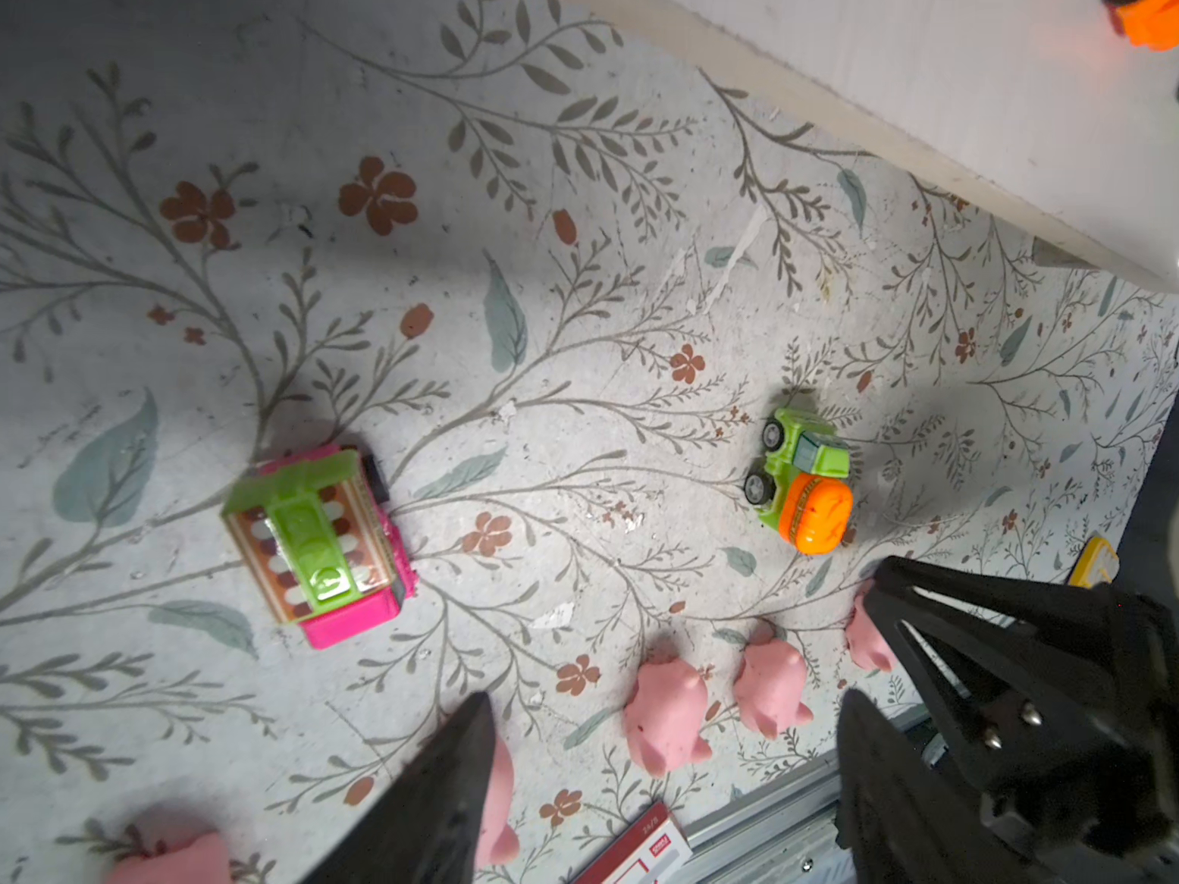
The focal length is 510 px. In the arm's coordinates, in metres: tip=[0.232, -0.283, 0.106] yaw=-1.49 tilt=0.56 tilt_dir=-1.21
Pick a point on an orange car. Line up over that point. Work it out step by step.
Orange car: pixel (1161, 7)
Spot straight below the gripper: (512, 511)
Gap right in the image: about 0.163 m
Gap up in the image: about 0.137 m
Image right, in the arm's axes = (cos(yaw), sin(yaw)) = (cos(-1.49), sin(-1.49)) = (0.081, -0.997)
Image up, in the arm's axes = (-sin(yaw), cos(yaw)) = (0.997, 0.081)
Move = gap right * image right + gap up * image up = 0.163 * (0.081, -0.997) + 0.137 * (0.997, 0.081) = (0.150, -0.151) m
Target = tip + move = (0.232, -0.283) + (0.150, -0.151) = (0.382, -0.434) m
Distance to move = sqrt(0.150^2 + (-0.151)^2) = 0.213 m
Lined up to begin with (within 0.02 m)? 0.213 >= 0.02, so no
